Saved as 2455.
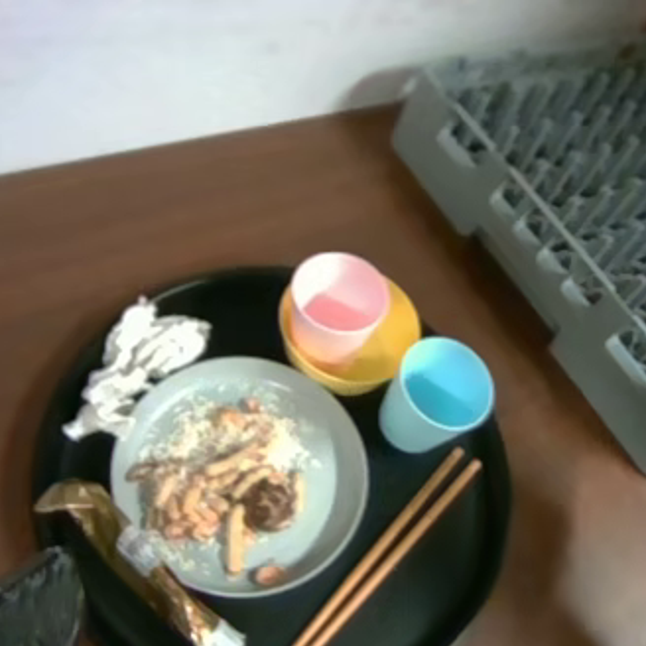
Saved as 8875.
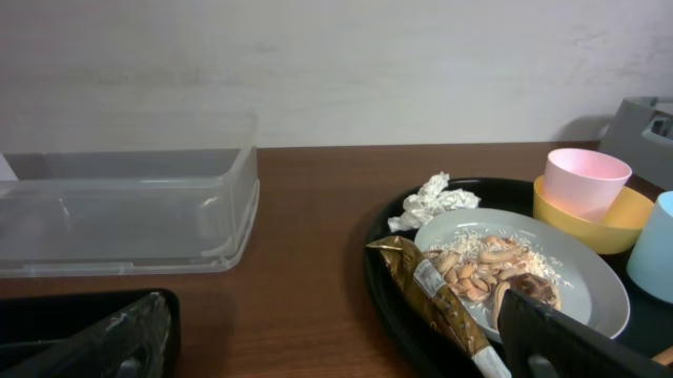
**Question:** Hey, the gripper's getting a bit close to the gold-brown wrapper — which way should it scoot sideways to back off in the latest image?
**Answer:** Left.

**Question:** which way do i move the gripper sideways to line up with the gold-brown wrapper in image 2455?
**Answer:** Left.

